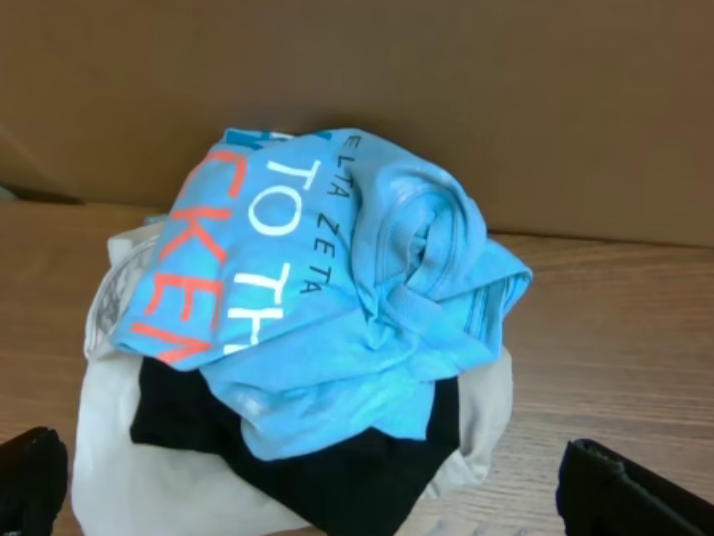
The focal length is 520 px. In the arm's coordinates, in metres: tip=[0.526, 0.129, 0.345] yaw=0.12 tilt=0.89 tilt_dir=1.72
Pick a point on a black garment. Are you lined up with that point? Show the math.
Black garment: pixel (351, 487)
Where the gripper would land if it went straight down: (327, 495)
Offset right in the image ≈ 0.015 m
Offset up in the image ≈ 0.005 m
Image right, in the arm's axes = (cos(yaw), sin(yaw)) = (cos(0.12), sin(0.12)) = (0.993, 0.120)
Image up, in the arm's axes = (-sin(yaw), cos(yaw)) = (-0.120, 0.993)
Move = offset right * image right + offset up * image up = 0.015 * (0.993, 0.120) + 0.005 * (-0.120, 0.993) = (0.014, 0.007) m
Goal = tip + move = (0.526, 0.129) + (0.014, 0.007) = (0.540, 0.136) m
Length of the move = sqrt(0.014^2 + 0.007^2) = 0.016 m
Lined up (within 0.02 m)? 0.016 < 0.02, so yes
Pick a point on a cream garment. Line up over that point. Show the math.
Cream garment: pixel (163, 501)
Where the gripper would land if it went straight down: (327, 495)
Offset right in the image ≈ -0.110 m
Offset up in the image ≈ -0.004 m
Image right, in the arm's axes = (cos(yaw), sin(yaw)) = (cos(0.12), sin(0.12)) = (0.993, 0.120)
Image up, in the arm's axes = (-sin(yaw), cos(yaw)) = (-0.120, 0.993)
Move = offset right * image right + offset up * image up = -0.110 * (0.993, 0.120) + (-0.004) * (-0.120, 0.993) = (-0.109, -0.017) m
Goal = tip + move = (0.526, 0.129) + (-0.109, -0.017) = (0.417, 0.112) m
Length of the move = sqrt((-0.109)^2 + (-0.017)^2) = 0.110 m
Already lined up (within 0.02 m)? 0.110 >= 0.02, so no
